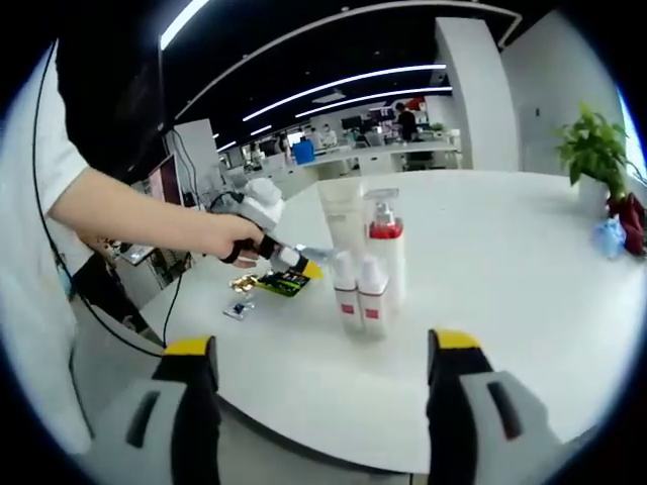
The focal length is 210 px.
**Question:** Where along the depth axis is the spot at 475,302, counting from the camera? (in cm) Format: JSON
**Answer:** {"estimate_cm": 23.6}

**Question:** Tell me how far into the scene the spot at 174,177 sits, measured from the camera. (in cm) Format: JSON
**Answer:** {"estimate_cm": 56.7}

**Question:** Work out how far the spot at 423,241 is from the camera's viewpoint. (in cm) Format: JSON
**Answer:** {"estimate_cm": 41.3}

